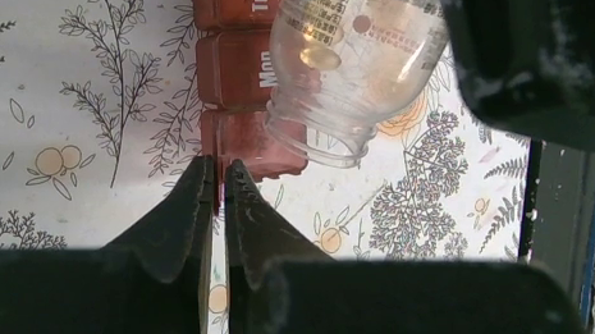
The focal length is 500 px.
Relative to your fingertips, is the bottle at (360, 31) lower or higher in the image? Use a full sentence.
The bottle at (360, 31) is higher in the image.
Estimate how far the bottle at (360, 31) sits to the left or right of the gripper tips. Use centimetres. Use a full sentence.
The left/right displacement of the bottle at (360, 31) relative to the tool tip is 3.8cm right.
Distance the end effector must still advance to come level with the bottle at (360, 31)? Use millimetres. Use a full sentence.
The forward offset of the bottle at (360, 31) from the gripper's fingertips along the approach axis is 20mm.
